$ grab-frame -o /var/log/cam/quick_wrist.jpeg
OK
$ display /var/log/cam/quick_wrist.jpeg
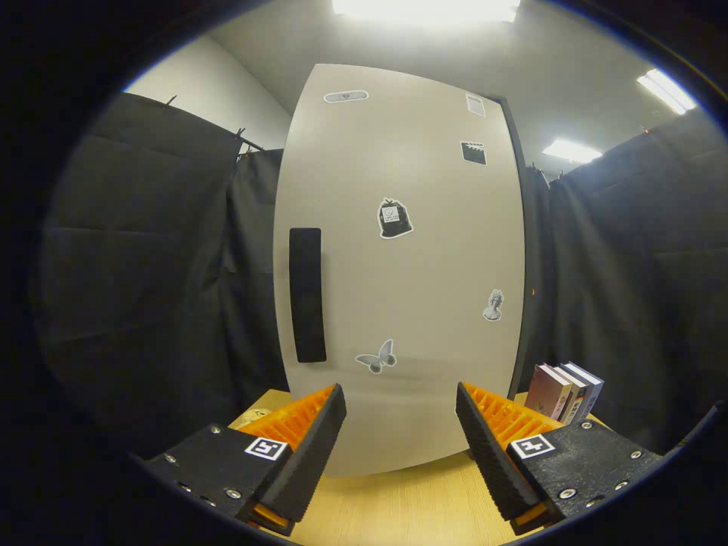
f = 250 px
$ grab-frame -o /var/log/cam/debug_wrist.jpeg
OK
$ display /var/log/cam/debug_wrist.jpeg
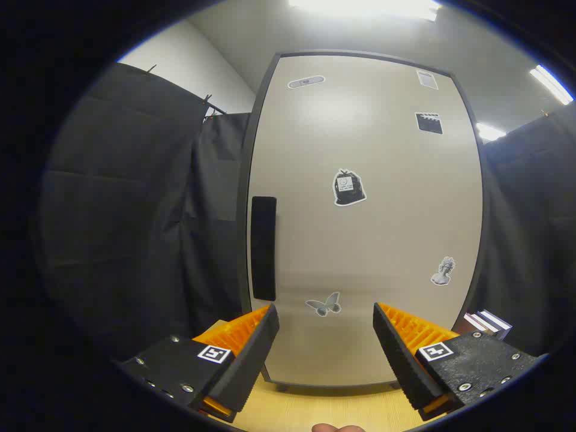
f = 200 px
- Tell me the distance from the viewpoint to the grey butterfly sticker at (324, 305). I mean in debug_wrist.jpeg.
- 24.9 centimeters or so.
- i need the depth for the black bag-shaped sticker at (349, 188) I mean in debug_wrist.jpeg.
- Its depth is about 23.7 centimeters.
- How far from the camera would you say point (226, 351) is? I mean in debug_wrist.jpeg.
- 6.9 centimeters, roughly.
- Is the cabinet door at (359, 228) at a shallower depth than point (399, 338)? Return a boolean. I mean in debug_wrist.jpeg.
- false
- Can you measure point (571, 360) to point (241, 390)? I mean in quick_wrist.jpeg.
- About 156.3 centimeters.
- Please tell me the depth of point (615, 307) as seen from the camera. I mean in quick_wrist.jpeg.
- Approximately 65.0 centimeters.
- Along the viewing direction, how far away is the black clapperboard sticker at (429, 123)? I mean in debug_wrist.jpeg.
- Close to 20.7 centimeters.
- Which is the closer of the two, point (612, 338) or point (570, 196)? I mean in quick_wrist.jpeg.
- point (612, 338)
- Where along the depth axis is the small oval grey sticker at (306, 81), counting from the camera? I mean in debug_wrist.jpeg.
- Depth: 25.1 centimeters.
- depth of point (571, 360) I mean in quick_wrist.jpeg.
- That's 83.5 centimeters.
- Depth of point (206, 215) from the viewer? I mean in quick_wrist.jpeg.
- Estimated at 85.2 centimeters.
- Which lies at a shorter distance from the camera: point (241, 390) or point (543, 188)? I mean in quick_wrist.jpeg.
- Point (241, 390) is in front.
